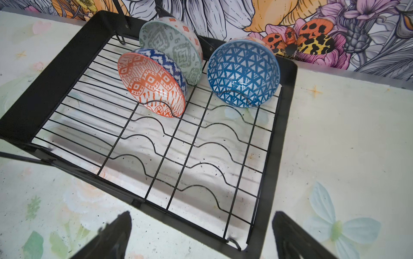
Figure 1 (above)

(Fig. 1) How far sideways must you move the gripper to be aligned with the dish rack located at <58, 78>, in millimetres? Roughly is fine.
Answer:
left: 265 mm
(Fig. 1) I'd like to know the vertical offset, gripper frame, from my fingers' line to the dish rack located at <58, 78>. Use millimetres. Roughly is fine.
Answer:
up: 59 mm
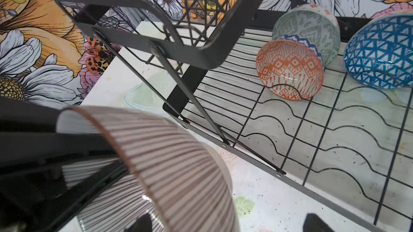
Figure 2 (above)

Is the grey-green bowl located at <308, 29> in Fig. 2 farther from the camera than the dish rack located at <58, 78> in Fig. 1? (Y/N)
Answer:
Y
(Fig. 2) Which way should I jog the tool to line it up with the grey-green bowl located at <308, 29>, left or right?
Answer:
right
